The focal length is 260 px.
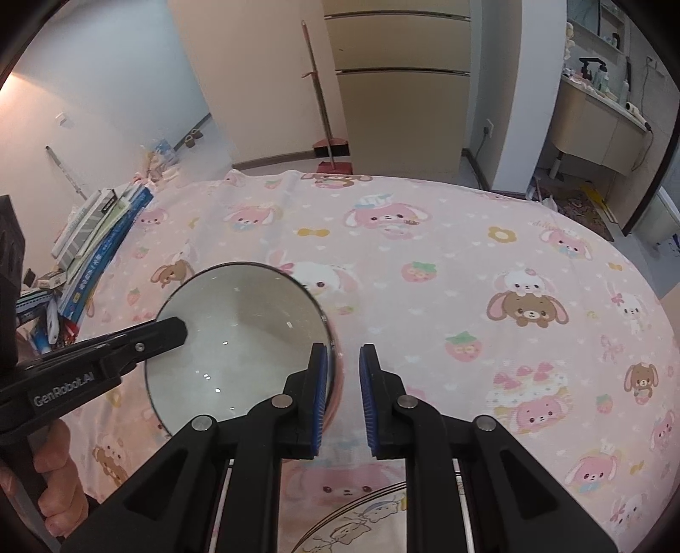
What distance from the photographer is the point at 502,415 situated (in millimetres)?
159

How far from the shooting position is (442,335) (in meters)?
0.204

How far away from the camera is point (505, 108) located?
2.735ft

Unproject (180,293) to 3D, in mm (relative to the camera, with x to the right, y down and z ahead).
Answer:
(-93, 6, 134)

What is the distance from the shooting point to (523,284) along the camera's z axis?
214 mm

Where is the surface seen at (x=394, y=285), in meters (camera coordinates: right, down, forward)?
(0.051, 0.001, 0.236)

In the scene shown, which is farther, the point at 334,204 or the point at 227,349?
the point at 334,204

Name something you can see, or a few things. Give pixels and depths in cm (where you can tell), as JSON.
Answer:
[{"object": "vanity counter", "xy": [603, 123]}, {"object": "pink cloth", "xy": [425, 221], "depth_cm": 27.1}, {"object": "red broom", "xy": [324, 127], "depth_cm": 117.9}, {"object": "tall beige cabinet", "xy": [399, 85], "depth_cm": 76.3}]

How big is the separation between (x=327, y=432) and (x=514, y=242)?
267mm

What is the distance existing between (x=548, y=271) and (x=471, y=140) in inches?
62.27

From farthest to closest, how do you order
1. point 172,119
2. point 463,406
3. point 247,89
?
point 172,119 > point 247,89 > point 463,406

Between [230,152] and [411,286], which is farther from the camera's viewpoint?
[230,152]

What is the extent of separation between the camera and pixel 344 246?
268 millimetres

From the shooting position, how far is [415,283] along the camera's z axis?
0.234 metres

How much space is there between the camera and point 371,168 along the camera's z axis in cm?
114.7

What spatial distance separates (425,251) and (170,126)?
10.716 feet

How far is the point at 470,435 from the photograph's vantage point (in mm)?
62

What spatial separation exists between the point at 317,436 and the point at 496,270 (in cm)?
23.7
